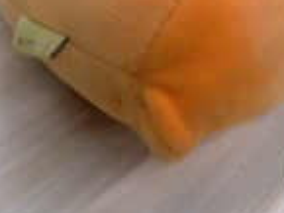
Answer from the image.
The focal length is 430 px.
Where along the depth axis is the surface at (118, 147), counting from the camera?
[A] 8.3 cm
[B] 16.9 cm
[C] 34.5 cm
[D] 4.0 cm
B
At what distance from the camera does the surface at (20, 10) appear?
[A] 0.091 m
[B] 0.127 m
B
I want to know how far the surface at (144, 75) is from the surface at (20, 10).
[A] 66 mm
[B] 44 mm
B
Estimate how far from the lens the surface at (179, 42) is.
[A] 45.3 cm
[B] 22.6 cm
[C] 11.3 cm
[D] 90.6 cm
C
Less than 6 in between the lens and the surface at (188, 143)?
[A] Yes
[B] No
A
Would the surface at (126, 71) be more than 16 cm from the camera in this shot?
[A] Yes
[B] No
B
